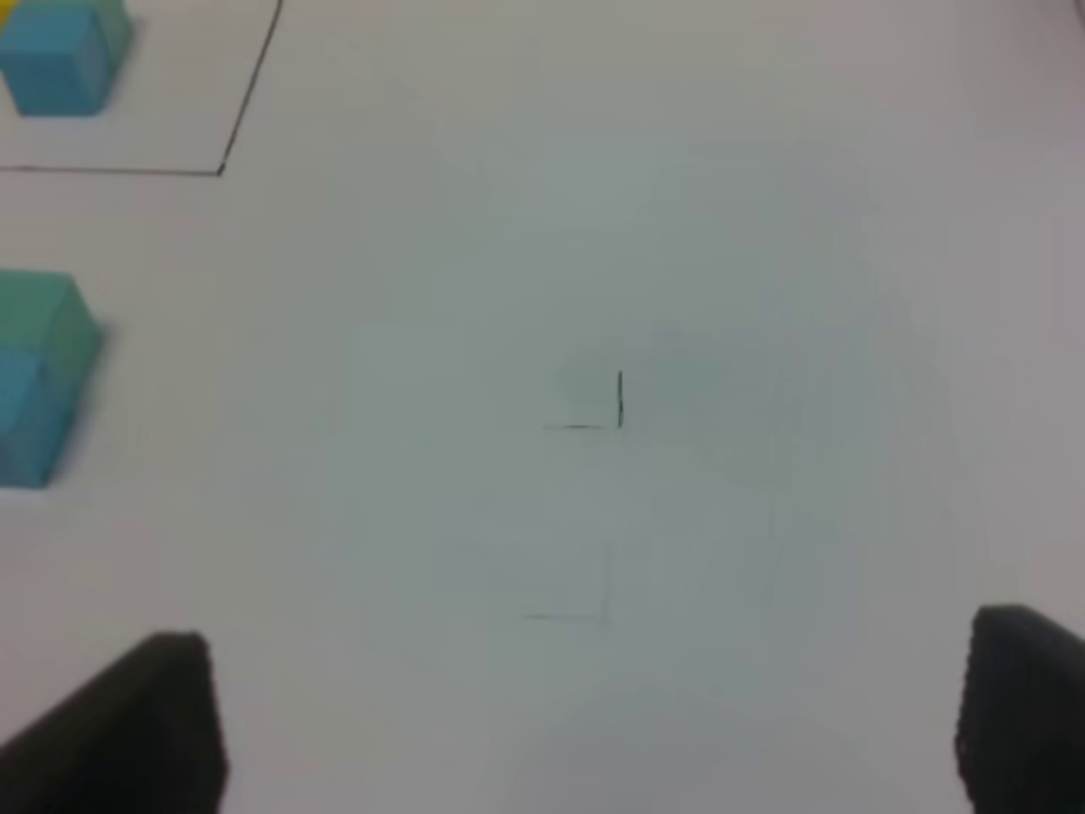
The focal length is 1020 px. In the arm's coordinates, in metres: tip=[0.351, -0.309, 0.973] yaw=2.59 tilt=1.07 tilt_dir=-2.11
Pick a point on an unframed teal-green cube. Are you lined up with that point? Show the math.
Unframed teal-green cube: at (43, 323)
Going straight down, the gripper lands: below the image
Gap right in the image ≈ -0.205 m
Gap up in the image ≈ 0.236 m
Image right, in the arm's axes = (cos(yaw), sin(yaw)) = (cos(2.59), sin(2.59)) = (-0.852, 0.524)
Image up, in the arm's axes = (-sin(yaw), cos(yaw)) = (-0.524, -0.852)
Move = gap right · image right + gap up · image up = -0.205 · (-0.852, 0.524) + 0.236 · (-0.524, -0.852) = (0.051, -0.308) m
Goal = tip + move = (0.351, -0.309) + (0.051, -0.308) = (0.402, -0.617) m
Length of the move = √(0.051² + (-0.308)²) = 0.312 m
Lined up (within 0.02 m)? 0.312 ≥ 0.02, so no
